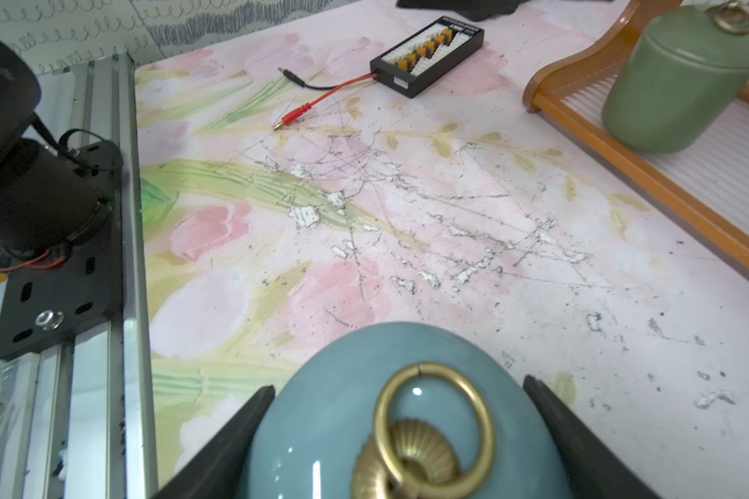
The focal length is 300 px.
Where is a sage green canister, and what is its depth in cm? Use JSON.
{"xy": [703, 47], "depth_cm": 19.5}
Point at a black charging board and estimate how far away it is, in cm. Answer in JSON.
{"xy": [399, 79], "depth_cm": 33.4}
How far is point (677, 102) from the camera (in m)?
0.215
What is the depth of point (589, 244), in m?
0.231
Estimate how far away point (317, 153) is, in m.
0.300
